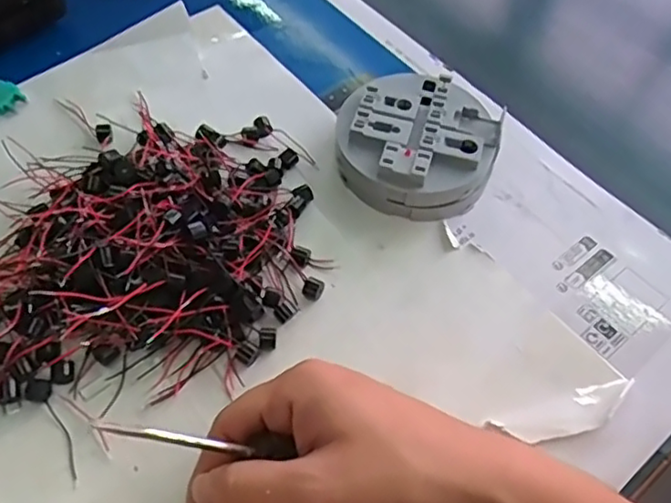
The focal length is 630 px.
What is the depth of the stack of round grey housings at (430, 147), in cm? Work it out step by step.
Edges: (335, 146), (500, 146)
True span ≈ 11.0 cm
Span in the image = 500 − 335 = 165 px
Depth = focal length × true span / span in the image = 630 × 11.0 / 165 = 42.0 cm
